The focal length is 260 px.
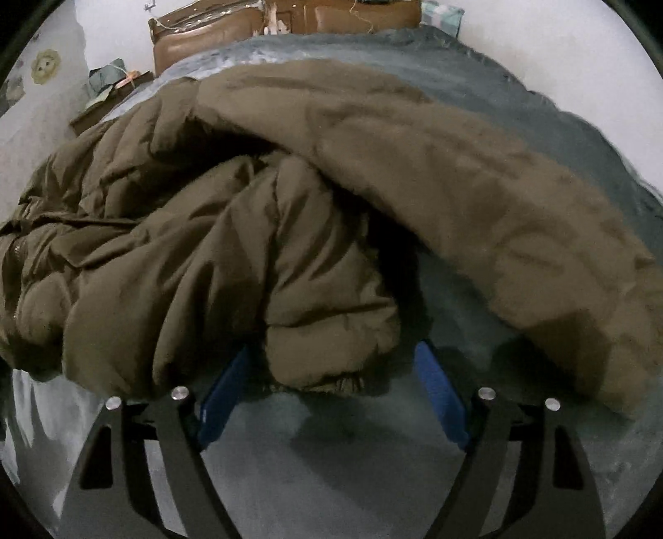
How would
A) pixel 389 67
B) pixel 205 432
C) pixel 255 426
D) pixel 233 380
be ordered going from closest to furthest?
pixel 205 432
pixel 233 380
pixel 255 426
pixel 389 67

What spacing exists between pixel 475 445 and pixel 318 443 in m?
0.09

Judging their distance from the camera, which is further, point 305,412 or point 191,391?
point 305,412

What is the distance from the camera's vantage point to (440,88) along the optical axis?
0.42 meters

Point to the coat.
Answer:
(207,249)

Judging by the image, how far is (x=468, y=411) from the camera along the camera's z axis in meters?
0.06

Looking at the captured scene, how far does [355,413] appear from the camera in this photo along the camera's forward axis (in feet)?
0.39

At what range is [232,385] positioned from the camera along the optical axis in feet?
0.29

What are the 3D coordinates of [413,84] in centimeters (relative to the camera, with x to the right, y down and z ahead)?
(17.7, -41.6, 42.4)

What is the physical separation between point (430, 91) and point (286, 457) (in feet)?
1.98

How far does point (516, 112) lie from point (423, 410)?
0.62 m

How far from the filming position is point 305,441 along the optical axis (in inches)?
4.53

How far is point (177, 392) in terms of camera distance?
6.6 cm

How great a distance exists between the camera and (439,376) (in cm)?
8.3

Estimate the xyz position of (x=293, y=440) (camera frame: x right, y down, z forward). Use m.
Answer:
(-0.022, 0.091, 0.116)

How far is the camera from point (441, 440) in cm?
10.5

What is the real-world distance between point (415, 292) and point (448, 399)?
8.5cm

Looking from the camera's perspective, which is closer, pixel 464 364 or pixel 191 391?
pixel 191 391
